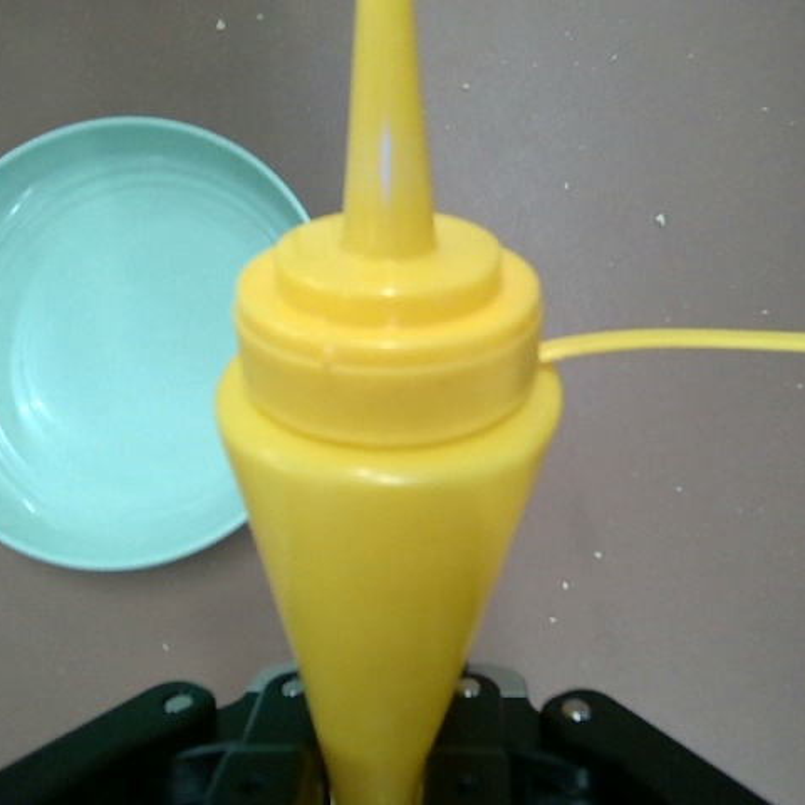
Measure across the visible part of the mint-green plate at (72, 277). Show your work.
Physical span: about 19.8 cm
Opposite edges: (43, 560), (132, 117)
Apparent span = sqrt((132 - 43)^2 + (560 - 117)^2) = 452 px
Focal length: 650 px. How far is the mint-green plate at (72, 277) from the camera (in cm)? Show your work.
Depth = focal length * physical span / apparent span = 650 * 19.8 / 452 = 28.5 cm
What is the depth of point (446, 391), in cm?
6.6
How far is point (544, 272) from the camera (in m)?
0.301
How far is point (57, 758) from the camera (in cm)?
9.8
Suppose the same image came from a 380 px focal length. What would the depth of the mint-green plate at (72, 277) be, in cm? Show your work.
Depth = focal length * physical span / apparent span = 380 * 19.8 / 452 = 16.6 cm
